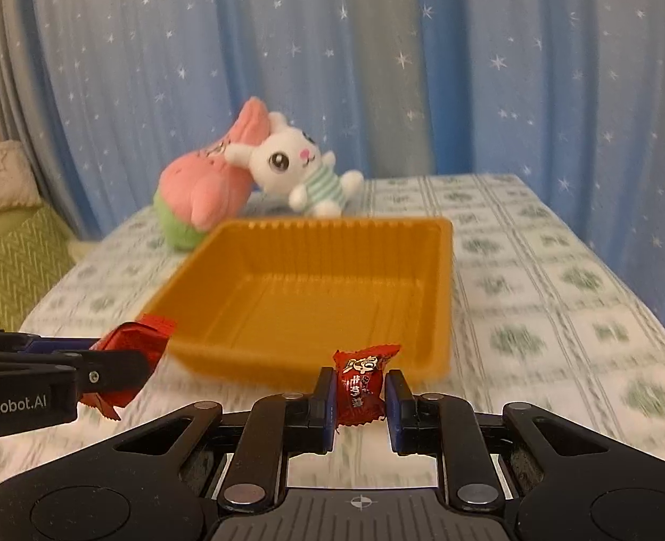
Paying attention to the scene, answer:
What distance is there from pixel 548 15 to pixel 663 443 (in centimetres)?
70.9

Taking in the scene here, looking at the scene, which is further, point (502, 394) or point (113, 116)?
point (113, 116)

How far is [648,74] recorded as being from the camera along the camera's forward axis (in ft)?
1.654

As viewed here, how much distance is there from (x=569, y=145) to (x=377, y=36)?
43.8 cm

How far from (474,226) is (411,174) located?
0.247m

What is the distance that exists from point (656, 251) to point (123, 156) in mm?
1433

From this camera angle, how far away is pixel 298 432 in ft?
0.277

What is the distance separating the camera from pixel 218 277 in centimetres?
43.8

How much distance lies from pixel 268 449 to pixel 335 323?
31.9 cm

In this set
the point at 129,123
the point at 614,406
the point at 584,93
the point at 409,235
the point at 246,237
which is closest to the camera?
the point at 614,406

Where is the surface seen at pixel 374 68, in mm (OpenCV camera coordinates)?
(71, -372, 666)

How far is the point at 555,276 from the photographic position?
0.397 m

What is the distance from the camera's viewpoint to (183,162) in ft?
1.807

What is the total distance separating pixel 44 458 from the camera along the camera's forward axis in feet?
0.889

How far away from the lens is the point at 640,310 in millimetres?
325

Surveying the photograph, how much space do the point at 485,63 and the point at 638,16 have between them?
1.104 feet

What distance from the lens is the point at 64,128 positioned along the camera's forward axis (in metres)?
1.095

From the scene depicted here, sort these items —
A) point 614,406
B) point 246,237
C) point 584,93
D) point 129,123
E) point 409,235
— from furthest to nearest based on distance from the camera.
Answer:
point 129,123, point 584,93, point 246,237, point 409,235, point 614,406

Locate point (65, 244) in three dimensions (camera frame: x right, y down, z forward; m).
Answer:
(-0.936, -0.098, 1.164)

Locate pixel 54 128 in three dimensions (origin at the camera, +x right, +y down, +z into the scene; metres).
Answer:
(-0.999, -0.510, 1.101)

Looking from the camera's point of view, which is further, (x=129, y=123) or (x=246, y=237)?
(x=129, y=123)

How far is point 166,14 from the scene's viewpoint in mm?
766

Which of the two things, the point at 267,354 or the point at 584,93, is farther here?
the point at 584,93
